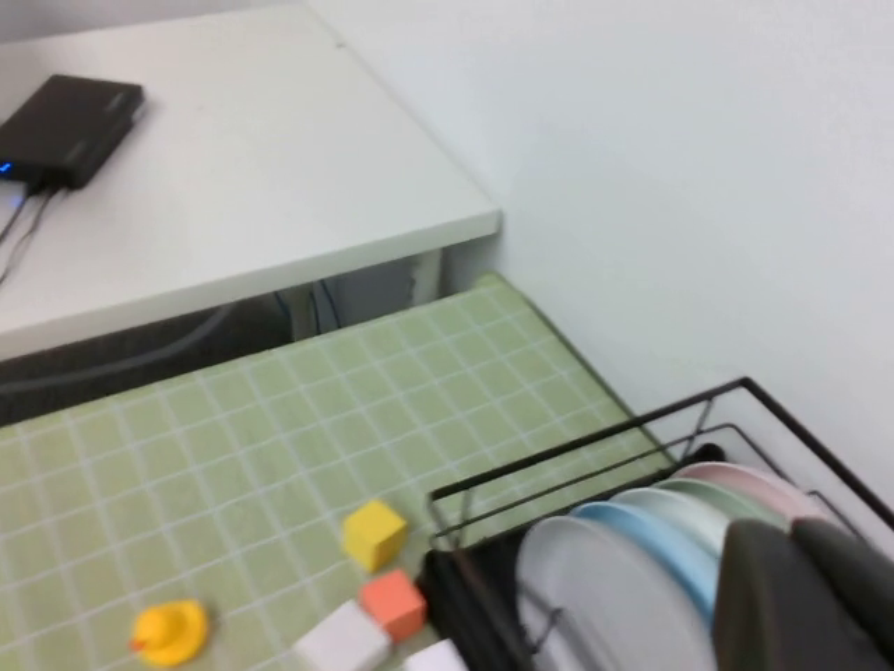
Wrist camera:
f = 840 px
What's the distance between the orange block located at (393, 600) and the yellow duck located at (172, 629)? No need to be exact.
About 6 in, straight-line.
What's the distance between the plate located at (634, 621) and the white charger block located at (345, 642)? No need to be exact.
About 8 in, straight-line.
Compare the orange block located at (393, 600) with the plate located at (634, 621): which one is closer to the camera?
The plate sits closer.
